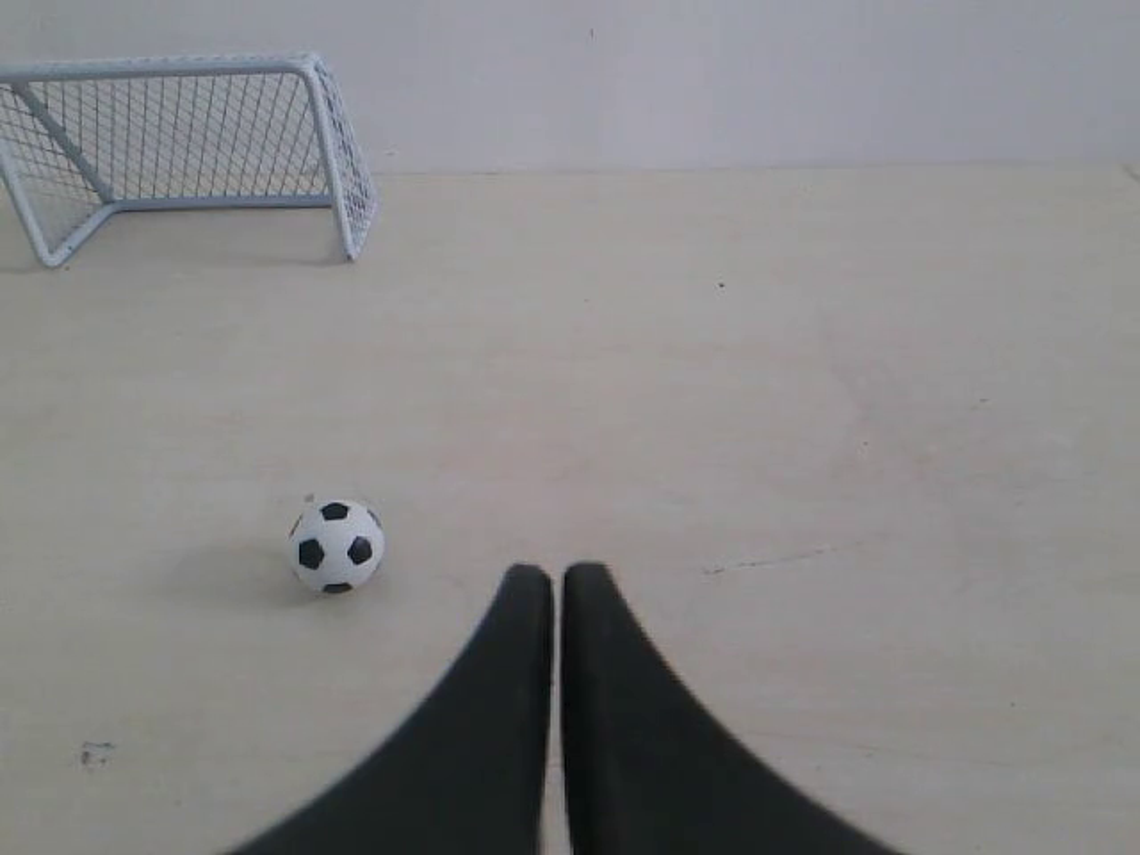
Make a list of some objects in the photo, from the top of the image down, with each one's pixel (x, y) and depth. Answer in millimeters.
- toy soccer goal: [82, 145], 626 mm
- black and white ball: [335, 547], 325 mm

